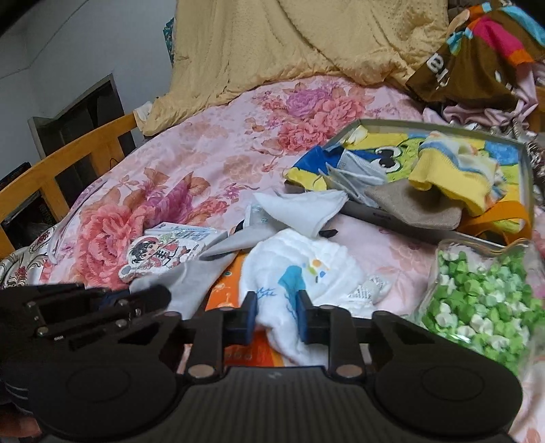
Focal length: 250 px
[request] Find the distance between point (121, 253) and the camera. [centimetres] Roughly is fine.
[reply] 27 centimetres
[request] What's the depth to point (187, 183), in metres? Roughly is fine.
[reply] 0.41 metres
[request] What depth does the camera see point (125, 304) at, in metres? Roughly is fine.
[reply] 0.14 metres
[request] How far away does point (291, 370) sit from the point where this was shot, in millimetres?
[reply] 57 millimetres
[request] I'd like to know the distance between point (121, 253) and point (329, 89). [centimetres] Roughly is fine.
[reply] 67 centimetres
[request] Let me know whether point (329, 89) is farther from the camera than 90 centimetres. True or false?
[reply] false
